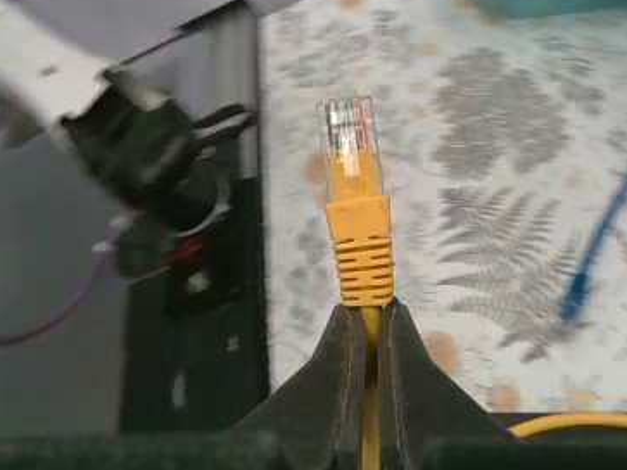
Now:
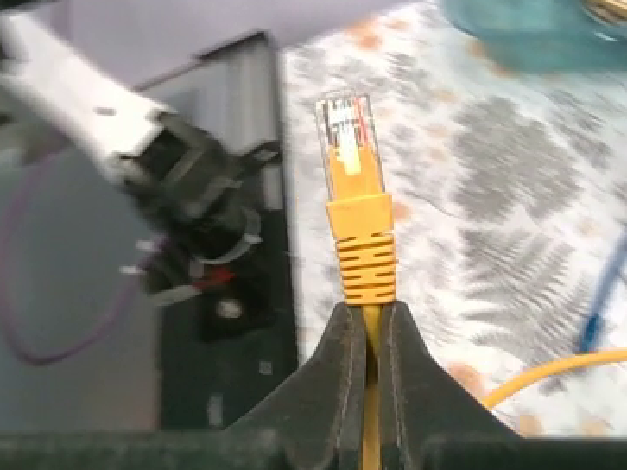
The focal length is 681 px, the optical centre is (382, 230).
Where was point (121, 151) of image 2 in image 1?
[66, 113]
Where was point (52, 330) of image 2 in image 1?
[23, 312]
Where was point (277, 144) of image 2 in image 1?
[251, 109]
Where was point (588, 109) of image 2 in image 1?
[578, 53]
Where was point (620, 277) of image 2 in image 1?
[612, 231]
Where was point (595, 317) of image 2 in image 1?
[582, 275]
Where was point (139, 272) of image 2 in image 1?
[109, 249]
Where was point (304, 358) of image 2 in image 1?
[271, 332]
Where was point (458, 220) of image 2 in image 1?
[437, 178]
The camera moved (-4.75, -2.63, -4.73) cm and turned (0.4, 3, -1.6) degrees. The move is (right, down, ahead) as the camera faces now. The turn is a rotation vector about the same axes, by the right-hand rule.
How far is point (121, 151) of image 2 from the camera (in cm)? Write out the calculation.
Same point in image 1: (66, 113)
Lens distortion: small
Corrected for the turn = (66, 113) rotated by (-0.4, -3, 1.6) degrees = (25, 105)
Shift in x = 25 - 121 = -96 px
Pixels from centre = 25 - 382 = -357 px
Depth = (focal length * move right - pixels from centre * move ahead) / shift = (681 * (-4.75) - (-357) * (-4.73)) / (-96) = (-3234.75 - 1688.61) / (-96) = -4923.36 / (-96) = 51.3 cm
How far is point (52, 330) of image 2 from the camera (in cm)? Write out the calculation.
Same point in image 1: (23, 312)
Lens distortion: small
Corrected for the turn = (23, 312) rotated by (-0.4, -3, 1.6) degrees = (-27, 308)
Shift in x = -27 - 52 = -79 px
Pixels from centre = -27 - 382 = -409 px
Depth = (focal length * move right - pixels from centre * move ahead) / shift = (681 * (-4.75) - (-409) * (-4.73)) / (-79) = (-3234.75 - 1934.57) / (-79) = -5169.32 / (-79) = 65.4 cm
